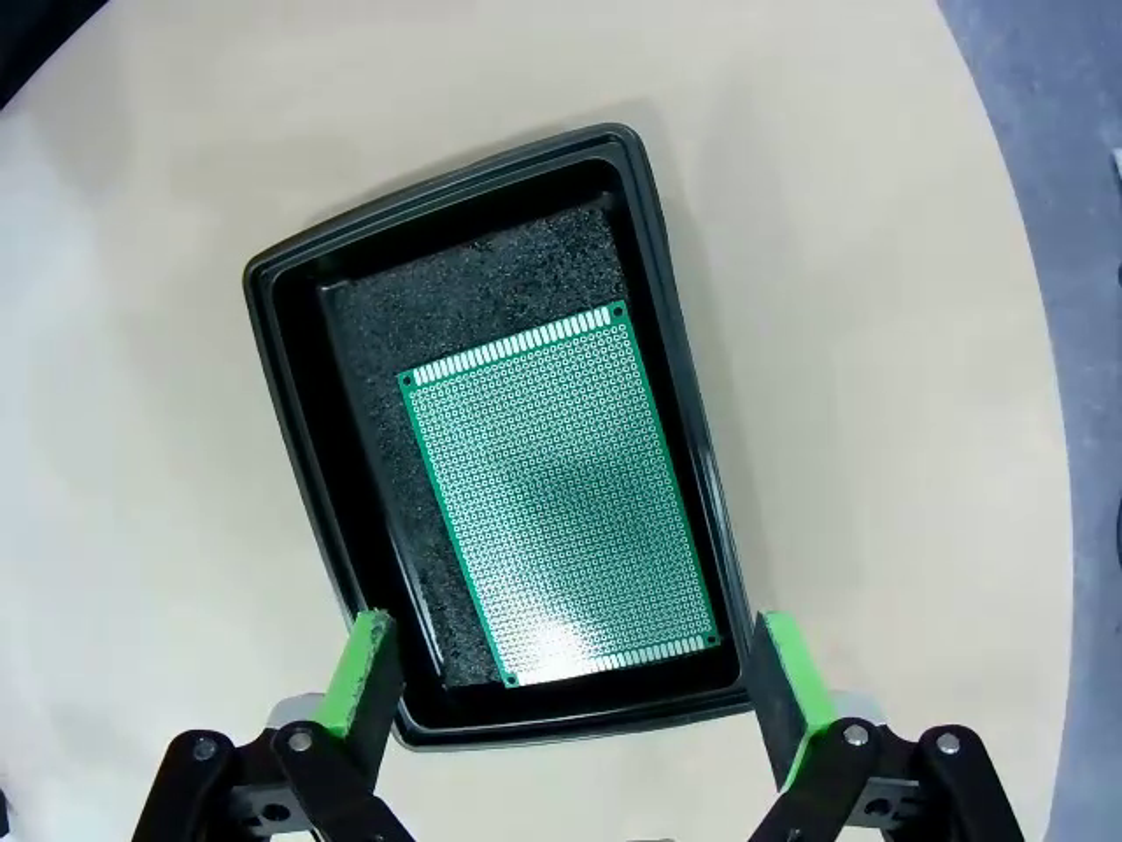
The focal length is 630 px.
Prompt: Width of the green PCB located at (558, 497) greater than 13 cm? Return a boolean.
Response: False

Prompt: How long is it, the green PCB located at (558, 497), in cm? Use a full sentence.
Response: The real-world length of the green PCB located at (558, 497) comes to approximately 12.2 cm.

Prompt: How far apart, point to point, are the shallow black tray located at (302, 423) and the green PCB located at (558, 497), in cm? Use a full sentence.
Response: The real-world distance between the shallow black tray located at (302, 423) and the green PCB located at (558, 497) is approximately 9.2 cm.

